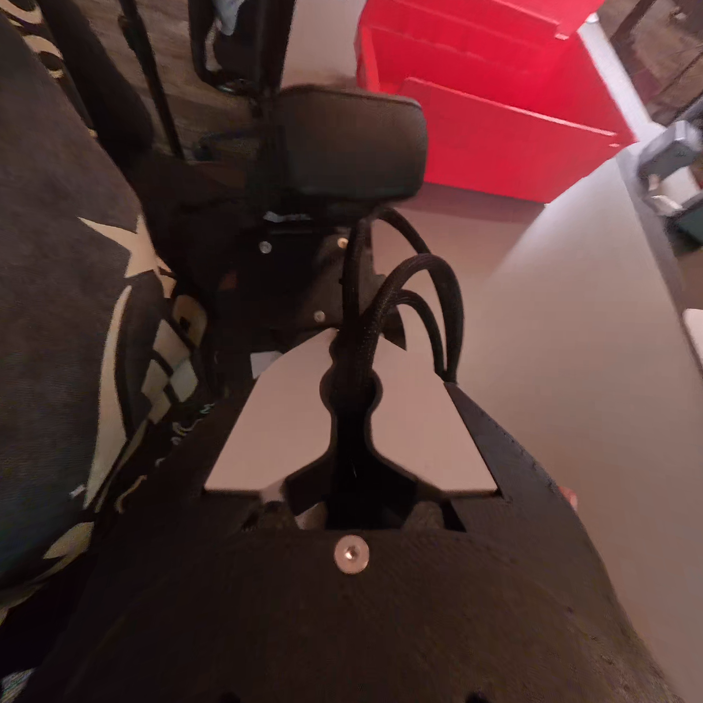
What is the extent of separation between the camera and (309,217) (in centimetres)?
12.6

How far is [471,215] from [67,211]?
1.262 ft

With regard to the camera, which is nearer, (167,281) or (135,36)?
(167,281)

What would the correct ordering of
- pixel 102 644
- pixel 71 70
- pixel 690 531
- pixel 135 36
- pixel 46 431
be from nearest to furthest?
pixel 102 644, pixel 46 431, pixel 71 70, pixel 690 531, pixel 135 36

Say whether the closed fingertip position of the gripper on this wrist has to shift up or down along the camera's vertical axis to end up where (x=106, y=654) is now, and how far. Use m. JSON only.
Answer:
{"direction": "down", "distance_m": 0.049}

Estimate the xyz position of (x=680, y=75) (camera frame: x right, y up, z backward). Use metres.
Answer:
(2.754, 2.310, -2.467)

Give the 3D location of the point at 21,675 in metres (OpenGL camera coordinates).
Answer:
(-0.195, -0.192, -0.175)

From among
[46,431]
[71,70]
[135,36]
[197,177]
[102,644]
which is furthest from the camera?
[135,36]

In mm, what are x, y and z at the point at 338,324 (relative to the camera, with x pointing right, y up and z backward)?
(-7, 14, -152)

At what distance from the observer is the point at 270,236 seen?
14.4 cm

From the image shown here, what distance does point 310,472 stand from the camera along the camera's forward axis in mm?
68

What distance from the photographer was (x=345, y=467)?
0.383 feet

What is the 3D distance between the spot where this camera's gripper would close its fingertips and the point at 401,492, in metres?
0.087

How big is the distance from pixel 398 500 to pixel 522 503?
0.087 feet

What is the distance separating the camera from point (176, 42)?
4.575 ft

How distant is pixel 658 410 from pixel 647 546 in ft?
0.491

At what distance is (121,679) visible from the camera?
0.123 feet

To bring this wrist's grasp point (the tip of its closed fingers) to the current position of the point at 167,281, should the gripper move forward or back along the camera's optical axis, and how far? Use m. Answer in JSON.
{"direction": "forward", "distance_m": 0.061}

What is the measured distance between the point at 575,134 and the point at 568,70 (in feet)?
0.633

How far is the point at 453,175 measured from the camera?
0.362 meters

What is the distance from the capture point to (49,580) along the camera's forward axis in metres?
0.185

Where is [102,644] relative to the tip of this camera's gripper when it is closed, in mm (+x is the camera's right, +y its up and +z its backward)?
(-34, -48, 104)

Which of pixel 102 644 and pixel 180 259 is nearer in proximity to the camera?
pixel 102 644

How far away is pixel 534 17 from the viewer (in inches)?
14.77

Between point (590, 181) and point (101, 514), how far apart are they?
28.45 inches

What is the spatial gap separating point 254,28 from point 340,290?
3.348 ft

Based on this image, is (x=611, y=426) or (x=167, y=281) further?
(x=611, y=426)
